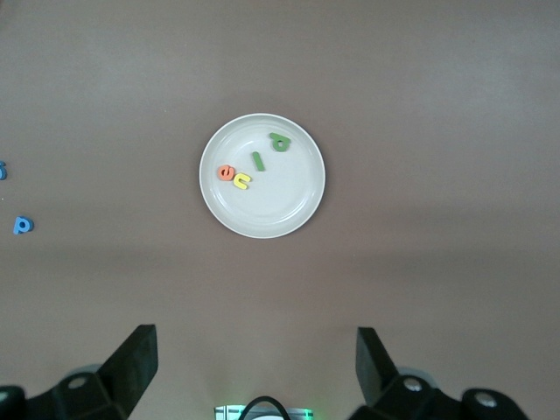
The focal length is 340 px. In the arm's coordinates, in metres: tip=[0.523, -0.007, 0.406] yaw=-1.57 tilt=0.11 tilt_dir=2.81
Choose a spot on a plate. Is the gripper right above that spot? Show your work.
Plate: pixel (281, 197)
Spot straight below the gripper: (281, 194)
Gap right in the image: about -0.001 m
Gap up in the image: about -0.005 m
Image right, in the arm's axes = (cos(yaw), sin(yaw)) = (cos(-1.57), sin(-1.57)) = (0.001, -1.000)
Image up, in the arm's axes = (-sin(yaw), cos(yaw)) = (1.000, 0.001)
Move = gap right * image right + gap up * image up = -0.001 * (0.001, -1.000) + (-0.005) * (1.000, 0.001) = (-0.005, 0.001) m
Goal = tip + move = (0.523, -0.007) + (-0.005, 0.001) = (0.518, -0.006) m
Distance to move = sqrt((-0.005)^2 + 0.001^2) = 0.005 m
Lined up (within 0.02 m)? 0.005 < 0.02, so yes
